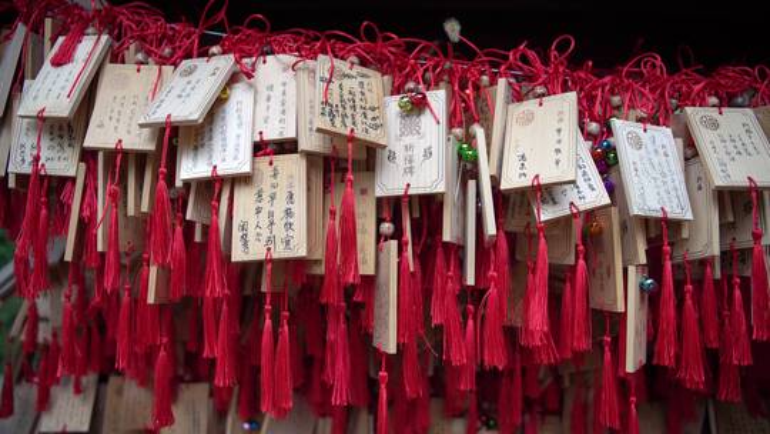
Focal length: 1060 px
Input: Length of the small wooden tag seen at <485, 187> (longest side)?
Output: 9.3 centimeters
Input: Can u tell how long the chinese calligraphy on plaque seen at <414, 149> is
Output: 8.5 centimeters
Input: How long is the red tassel seen at <666, 309>, as best you can tell?
Output: 12.7 centimeters
Input: Please tell me the depth of the small wooden tag seen at <485, 187> as seen from the camera.
Output: 83.3 centimeters
Input: Need depth of the chinese calligraphy on plaque seen at <414, 149> from the camera.
Output: 84.7 centimeters
Input: What's the camera's distance to the red tassel seen at <666, 309>?
Output: 86.5 centimeters
